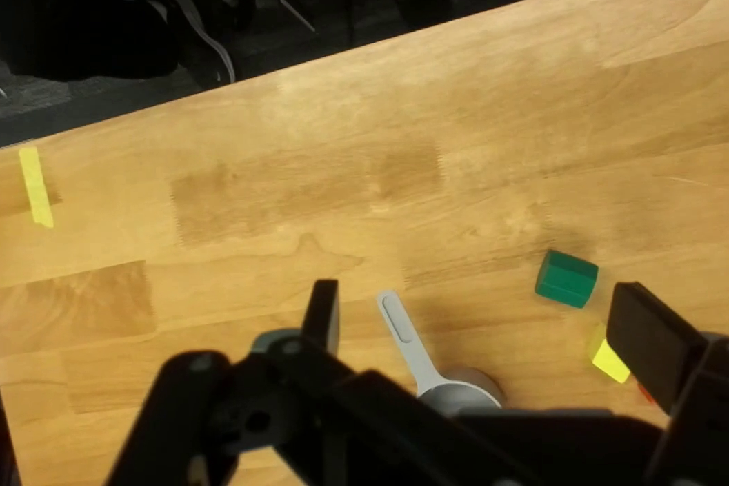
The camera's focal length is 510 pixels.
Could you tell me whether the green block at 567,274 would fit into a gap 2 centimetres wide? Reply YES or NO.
NO
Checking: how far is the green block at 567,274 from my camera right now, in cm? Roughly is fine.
39 centimetres, roughly.
